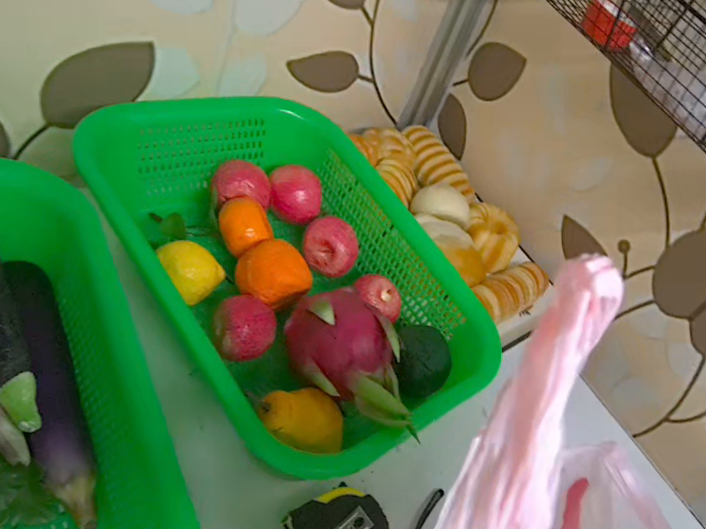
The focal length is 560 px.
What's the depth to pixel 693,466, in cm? 63.7 centimetres
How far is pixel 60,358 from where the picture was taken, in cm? 43.8 centimetres
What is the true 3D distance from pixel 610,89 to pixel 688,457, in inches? 17.5 inches
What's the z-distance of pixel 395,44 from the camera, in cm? 76.7 centimetres
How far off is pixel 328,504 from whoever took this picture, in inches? 17.1 inches
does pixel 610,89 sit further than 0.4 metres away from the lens Yes
